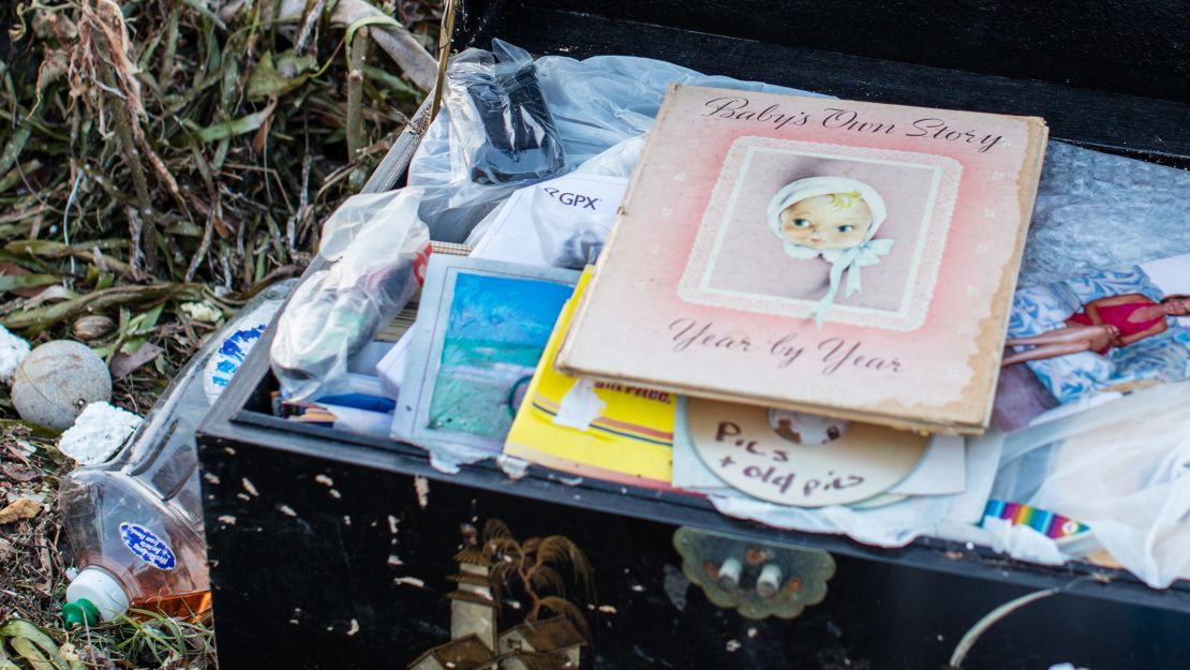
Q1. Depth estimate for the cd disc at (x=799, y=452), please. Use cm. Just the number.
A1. 93.5

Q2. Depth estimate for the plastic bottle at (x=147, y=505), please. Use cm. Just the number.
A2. 119.0

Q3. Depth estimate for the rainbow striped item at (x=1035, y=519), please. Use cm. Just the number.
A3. 92.5

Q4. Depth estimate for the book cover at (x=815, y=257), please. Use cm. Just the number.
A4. 98.7

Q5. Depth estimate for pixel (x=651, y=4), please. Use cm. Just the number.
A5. 129.0

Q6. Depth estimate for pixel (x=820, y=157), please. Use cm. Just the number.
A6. 105.1

